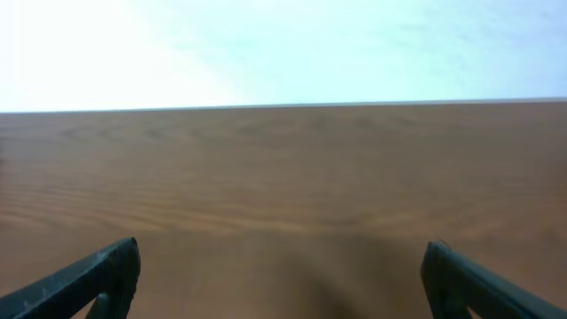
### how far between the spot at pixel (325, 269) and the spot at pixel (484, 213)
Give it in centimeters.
21.8 cm or so.

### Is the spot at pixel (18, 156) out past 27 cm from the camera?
Yes.

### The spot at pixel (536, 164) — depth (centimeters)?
42.3 cm from the camera.

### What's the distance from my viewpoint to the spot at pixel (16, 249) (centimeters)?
Its depth is about 36.8 cm.

